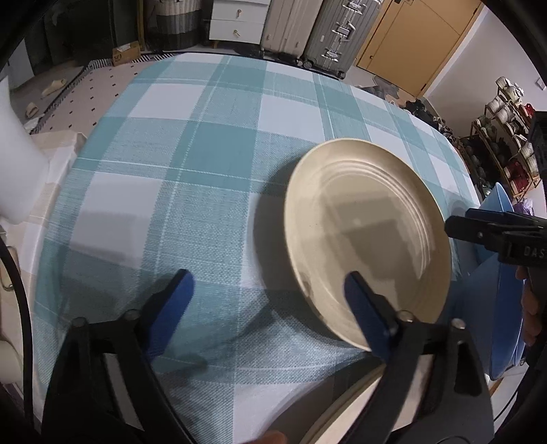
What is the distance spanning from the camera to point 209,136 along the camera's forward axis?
0.21 metres

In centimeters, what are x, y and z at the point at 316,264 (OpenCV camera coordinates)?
(4.2, 4.4, 17.8)

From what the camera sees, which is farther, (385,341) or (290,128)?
(290,128)

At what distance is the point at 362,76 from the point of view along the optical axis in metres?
1.74

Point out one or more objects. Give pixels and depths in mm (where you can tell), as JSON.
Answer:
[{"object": "blue plate", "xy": [505, 307]}, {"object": "beige plate", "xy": [369, 225], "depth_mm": 208}]

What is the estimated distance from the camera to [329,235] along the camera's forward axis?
0.19 metres

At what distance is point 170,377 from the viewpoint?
113mm

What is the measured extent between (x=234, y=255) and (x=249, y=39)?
1.76 metres

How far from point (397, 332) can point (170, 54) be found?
1997 millimetres

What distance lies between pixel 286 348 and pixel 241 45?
1926 mm

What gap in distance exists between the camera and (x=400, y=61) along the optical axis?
1.57 meters

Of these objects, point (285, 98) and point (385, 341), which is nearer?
point (385, 341)

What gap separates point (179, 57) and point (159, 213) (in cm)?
32.6

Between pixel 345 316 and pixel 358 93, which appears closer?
pixel 345 316

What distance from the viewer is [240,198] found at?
191mm

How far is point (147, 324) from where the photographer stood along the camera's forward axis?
65 mm

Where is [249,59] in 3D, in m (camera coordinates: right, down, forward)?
(-0.036, -0.293, 0.318)

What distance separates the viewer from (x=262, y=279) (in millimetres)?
165
